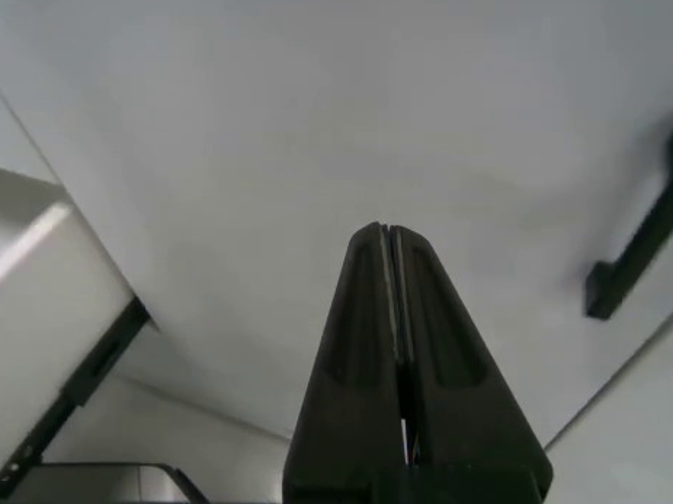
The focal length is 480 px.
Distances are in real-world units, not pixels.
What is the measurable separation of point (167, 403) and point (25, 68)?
0.684m

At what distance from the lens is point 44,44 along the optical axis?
241 mm

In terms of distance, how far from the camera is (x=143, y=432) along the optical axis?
0.799 meters

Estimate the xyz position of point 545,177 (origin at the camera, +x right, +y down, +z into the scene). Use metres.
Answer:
(0.090, -0.032, 0.201)

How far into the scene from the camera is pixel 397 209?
9.72 inches

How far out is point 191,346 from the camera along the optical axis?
55.1 cm

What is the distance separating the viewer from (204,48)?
207 mm

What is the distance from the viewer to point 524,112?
18.0 centimetres

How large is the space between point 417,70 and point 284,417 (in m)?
0.563

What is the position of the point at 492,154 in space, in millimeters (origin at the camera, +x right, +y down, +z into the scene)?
(67, -42, 200)

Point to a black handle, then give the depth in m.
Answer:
(665,217), 0.152 m

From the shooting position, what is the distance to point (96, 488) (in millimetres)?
536

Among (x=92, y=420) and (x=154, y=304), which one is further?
(x=92, y=420)

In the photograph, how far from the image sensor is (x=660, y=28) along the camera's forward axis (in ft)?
0.466

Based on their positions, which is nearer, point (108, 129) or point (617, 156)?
point (617, 156)

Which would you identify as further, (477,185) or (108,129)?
(108,129)

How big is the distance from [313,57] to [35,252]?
319 millimetres

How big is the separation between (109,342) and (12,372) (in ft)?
0.323
